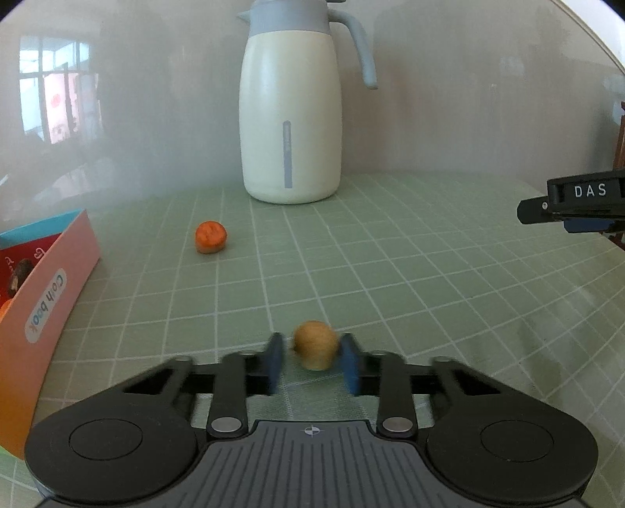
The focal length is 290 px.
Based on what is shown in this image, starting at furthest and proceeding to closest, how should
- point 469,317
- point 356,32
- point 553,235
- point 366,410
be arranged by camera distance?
point 553,235 → point 356,32 → point 469,317 → point 366,410

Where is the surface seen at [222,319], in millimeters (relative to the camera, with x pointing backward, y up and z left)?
(-192, -34, 61)

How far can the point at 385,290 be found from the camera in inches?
8.53

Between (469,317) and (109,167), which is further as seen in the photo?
(109,167)

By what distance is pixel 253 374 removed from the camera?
0.299ft

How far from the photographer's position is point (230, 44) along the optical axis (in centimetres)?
31.6

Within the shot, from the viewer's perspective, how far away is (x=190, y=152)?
0.39m

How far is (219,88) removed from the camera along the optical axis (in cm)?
35.1

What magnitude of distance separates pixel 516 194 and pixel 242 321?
0.50 meters

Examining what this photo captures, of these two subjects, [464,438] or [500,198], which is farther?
[500,198]

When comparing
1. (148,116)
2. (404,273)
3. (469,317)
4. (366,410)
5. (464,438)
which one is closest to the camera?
(464,438)

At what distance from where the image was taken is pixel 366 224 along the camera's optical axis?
11.95 inches

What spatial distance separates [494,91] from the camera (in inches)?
16.36

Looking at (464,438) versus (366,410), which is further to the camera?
(366,410)

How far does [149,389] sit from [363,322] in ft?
0.46

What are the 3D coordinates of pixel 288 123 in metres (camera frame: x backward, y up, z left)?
(-0.285, 0.157, 0.024)

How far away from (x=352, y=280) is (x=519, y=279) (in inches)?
6.39

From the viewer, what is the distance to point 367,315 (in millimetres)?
195

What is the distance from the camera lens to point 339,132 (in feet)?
1.07

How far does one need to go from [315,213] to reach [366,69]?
7.44 inches

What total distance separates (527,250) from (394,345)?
0.739 ft

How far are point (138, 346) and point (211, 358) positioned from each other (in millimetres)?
56

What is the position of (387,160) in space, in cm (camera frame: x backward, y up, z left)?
(-46.8, 18.8, -13.2)
